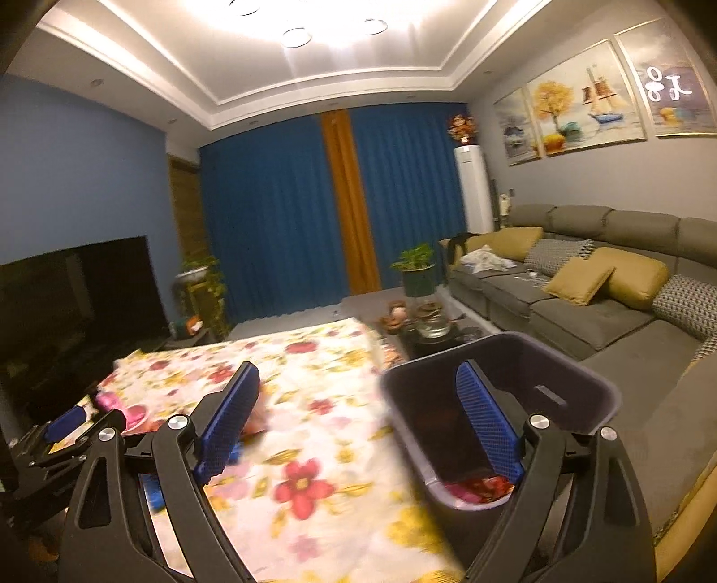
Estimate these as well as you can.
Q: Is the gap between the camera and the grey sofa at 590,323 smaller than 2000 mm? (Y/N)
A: Y
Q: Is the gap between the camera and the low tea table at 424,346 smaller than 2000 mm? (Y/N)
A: Y
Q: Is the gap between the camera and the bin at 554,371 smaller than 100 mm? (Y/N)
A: N
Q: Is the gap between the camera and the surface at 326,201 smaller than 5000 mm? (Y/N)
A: Y
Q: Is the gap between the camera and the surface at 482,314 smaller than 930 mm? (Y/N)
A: N
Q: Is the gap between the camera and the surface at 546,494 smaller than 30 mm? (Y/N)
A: N
